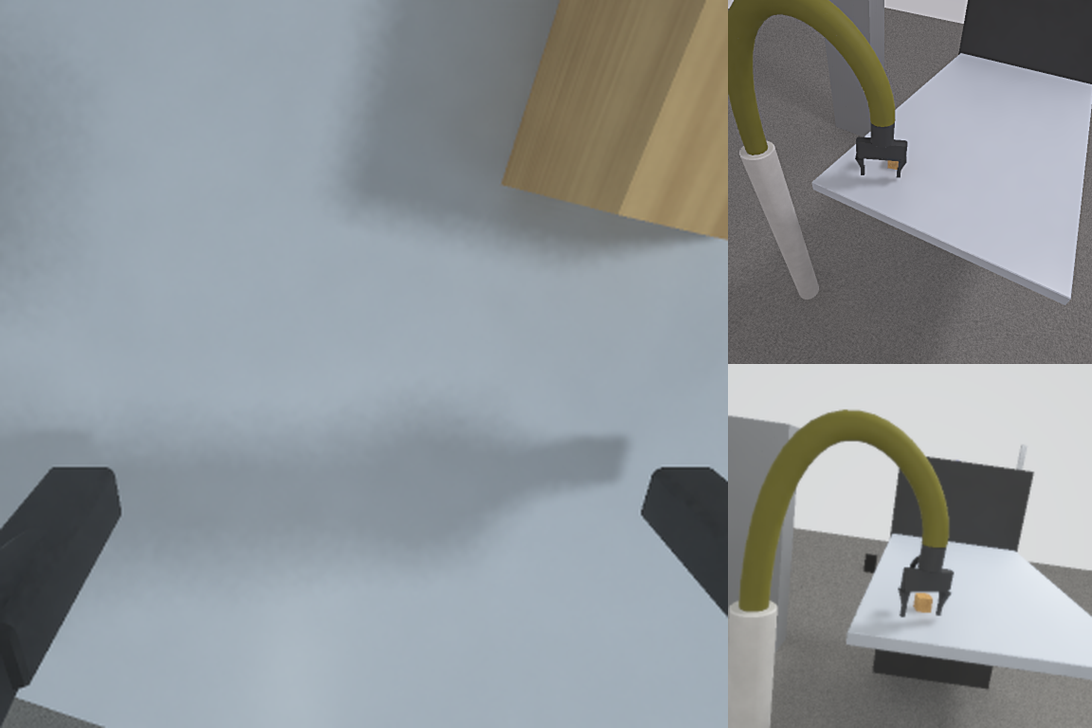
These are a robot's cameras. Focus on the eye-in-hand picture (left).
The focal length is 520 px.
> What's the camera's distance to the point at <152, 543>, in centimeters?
10.1 centimeters.
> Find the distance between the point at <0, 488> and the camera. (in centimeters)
9.5 centimeters.
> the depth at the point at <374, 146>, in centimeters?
7.5 centimeters.
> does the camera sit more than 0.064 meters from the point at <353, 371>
Yes.
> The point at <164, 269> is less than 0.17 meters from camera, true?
Yes.
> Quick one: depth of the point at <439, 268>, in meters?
0.082 meters.
